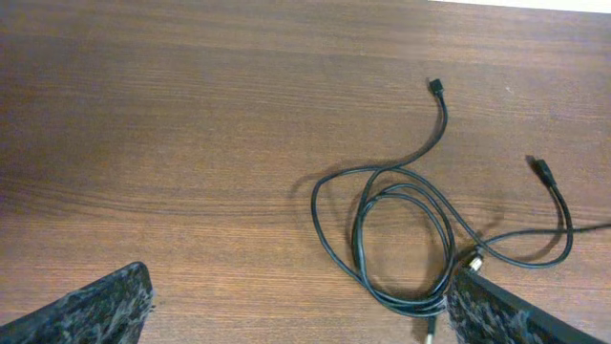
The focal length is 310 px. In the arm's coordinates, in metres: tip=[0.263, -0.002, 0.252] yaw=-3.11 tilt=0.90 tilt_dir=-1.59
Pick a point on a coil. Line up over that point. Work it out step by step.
Coil: pixel (401, 239)
Where the gripper would land: (290, 309)
Gap right in the picture: about 0.132 m
Gap up in the picture: about 0.078 m
Picture right, in the arm's axes = (cos(yaw), sin(yaw)) = (cos(-3.11), sin(-3.11)) = (-1.000, -0.032)
Picture up, in the arm's axes = (-sin(yaw), cos(yaw)) = (0.032, -1.000)
Move = gap right * picture right + gap up * picture up = 0.132 * (-1.000, -0.032) + 0.078 * (0.032, -1.000) = (-0.130, -0.082) m
Goal = tip + move = (0.263, -0.002) + (-0.130, -0.082) = (0.133, -0.084) m
Length of the move = sqrt((-0.130)^2 + (-0.082)^2) = 0.154 m
Already lined up (within 0.02 m)? 0.154 >= 0.02, so no
